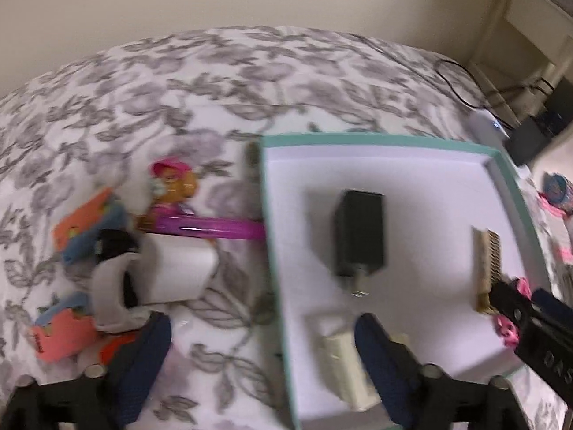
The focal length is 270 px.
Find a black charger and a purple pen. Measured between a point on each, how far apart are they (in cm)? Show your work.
Black charger: at (359, 233), depth ≈ 16.3 cm
Purple pen: at (213, 226), depth ≈ 18.1 cm
Offset in the image plane ≈ 9.4 cm
Depth offset = 18.1 - 16.3 = 1.8 cm
Total distance = sqrt(offset in the image plane^2 + depth offset^2) = sqrt(9.4^2 + 1.8^2) = 9.6 cm
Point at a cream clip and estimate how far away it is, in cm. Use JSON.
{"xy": [344, 365], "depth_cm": 14.2}
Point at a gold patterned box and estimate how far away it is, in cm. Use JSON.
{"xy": [487, 268], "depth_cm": 17.9}
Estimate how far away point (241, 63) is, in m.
0.290
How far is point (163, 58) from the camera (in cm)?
30.3
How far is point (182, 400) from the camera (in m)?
0.160
